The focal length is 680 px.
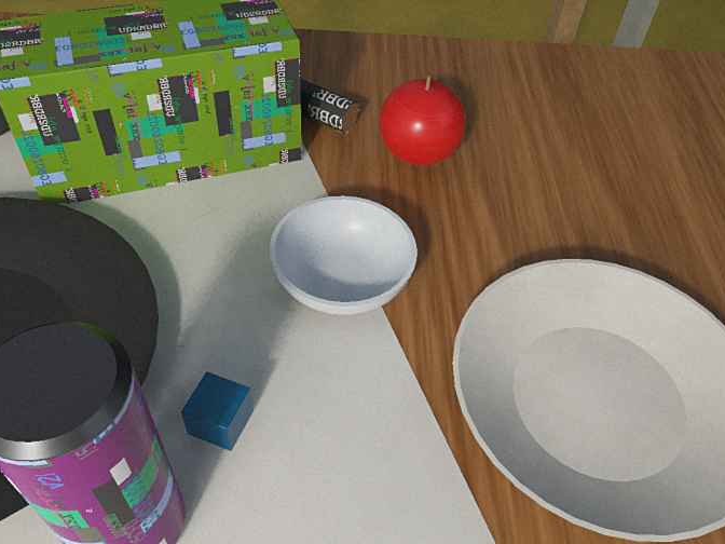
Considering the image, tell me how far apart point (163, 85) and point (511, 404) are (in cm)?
28.2

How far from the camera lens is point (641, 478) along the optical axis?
1.164 feet

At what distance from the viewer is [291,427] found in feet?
1.203

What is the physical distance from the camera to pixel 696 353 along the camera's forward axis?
0.397 m

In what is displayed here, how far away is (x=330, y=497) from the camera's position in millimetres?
343

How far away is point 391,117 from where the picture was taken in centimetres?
47.5

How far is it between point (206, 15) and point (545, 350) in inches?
11.81

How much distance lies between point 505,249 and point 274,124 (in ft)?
0.592

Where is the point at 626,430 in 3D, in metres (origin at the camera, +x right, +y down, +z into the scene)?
(0.146, 0.087, 0.372)

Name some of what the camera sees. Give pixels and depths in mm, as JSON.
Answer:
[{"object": "bowl", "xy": [343, 254], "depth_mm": 442}, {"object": "plate", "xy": [614, 400], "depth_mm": 384}, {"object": "can", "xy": [76, 435], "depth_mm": 217}, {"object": "battery", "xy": [327, 107], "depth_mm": 511}]

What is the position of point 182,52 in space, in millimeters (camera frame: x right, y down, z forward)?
(-108, -132, 412)

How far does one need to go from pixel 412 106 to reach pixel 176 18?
0.536 feet

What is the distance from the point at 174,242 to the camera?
44.6 centimetres

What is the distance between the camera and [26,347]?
0.235 meters

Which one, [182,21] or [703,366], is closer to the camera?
[703,366]

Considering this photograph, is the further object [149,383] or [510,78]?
[510,78]

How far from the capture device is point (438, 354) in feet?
1.320
